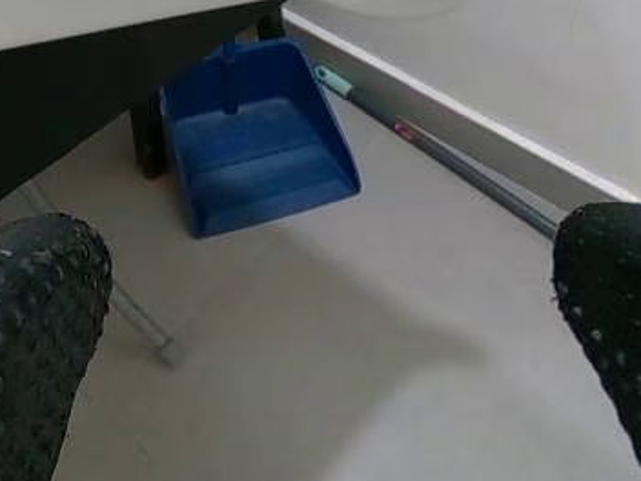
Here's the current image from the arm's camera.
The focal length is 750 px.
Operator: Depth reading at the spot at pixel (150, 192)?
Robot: 1.055 m.
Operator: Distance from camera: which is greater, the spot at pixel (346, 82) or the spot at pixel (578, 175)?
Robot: The spot at pixel (346, 82).
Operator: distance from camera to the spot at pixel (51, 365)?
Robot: 0.080 m.
